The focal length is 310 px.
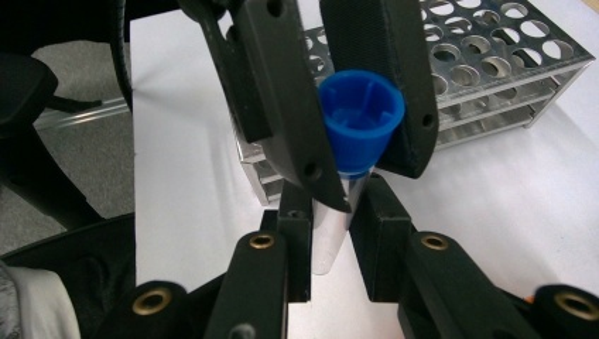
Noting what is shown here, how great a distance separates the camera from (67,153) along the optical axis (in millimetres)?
1119

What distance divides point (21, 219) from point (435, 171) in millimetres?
1296

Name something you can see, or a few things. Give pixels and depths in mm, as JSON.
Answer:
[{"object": "blue cap", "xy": [360, 120], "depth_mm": 58}]

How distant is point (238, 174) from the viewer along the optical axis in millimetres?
265

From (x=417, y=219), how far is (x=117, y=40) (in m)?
0.30

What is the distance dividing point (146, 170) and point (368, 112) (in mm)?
263

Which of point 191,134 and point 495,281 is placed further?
point 191,134

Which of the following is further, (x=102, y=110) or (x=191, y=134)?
(x=102, y=110)

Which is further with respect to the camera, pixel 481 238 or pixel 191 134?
pixel 191 134

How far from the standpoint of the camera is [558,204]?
0.763ft

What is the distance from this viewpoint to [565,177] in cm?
24.3

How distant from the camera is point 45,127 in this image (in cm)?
118.3

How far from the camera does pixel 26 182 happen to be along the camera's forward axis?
384 mm

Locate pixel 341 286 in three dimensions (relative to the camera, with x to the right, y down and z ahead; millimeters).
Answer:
(29, 82, 216)

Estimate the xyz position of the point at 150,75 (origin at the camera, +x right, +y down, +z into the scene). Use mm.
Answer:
(-160, -101, 329)

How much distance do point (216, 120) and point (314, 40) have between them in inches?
4.78

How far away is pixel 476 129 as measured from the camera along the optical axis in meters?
0.25

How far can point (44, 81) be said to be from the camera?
289 mm
